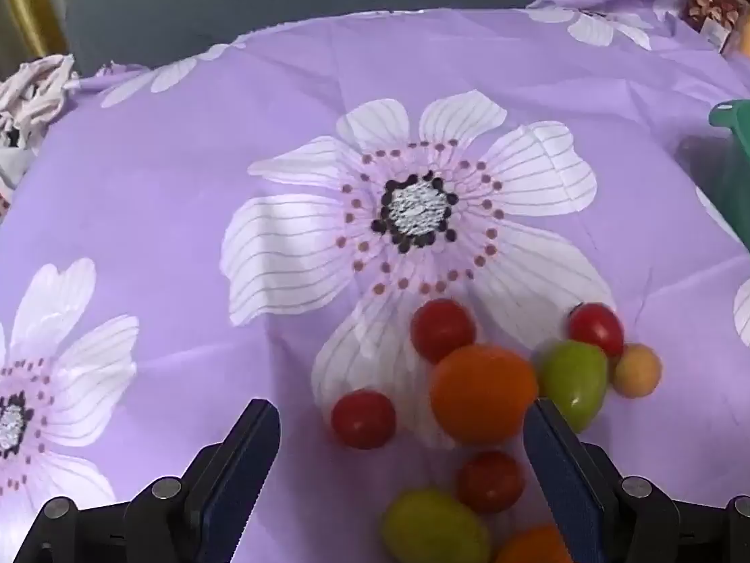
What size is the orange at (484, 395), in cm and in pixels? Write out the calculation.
Real size: about 4.0 cm
Endpoints: (484, 345), (484, 445)
Apparent size = 445 - 345 = 100 px
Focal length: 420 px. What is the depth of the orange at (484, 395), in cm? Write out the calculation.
Depth = focal length * real size / apparent size = 420 * 4.0 / 100 = 16.8 cm
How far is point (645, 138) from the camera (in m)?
0.25
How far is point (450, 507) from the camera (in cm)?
13.9
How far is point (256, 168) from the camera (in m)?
0.25
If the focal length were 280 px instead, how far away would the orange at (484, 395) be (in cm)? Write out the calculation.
Depth = focal length * real size / apparent size = 280 * 4.0 / 100 = 11.2 cm
